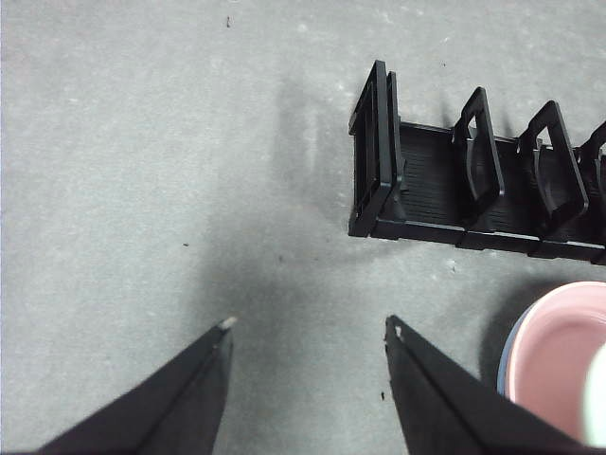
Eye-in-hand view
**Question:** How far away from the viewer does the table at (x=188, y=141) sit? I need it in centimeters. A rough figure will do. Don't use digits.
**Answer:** Thirty-seven centimetres

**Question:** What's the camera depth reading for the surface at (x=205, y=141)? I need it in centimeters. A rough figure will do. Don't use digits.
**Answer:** Thirty-seven centimetres

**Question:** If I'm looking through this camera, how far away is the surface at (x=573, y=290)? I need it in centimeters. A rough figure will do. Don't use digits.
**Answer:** Thirty-four centimetres

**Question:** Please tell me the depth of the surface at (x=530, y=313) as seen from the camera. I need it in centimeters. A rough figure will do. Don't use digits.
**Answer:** Thirty-two centimetres

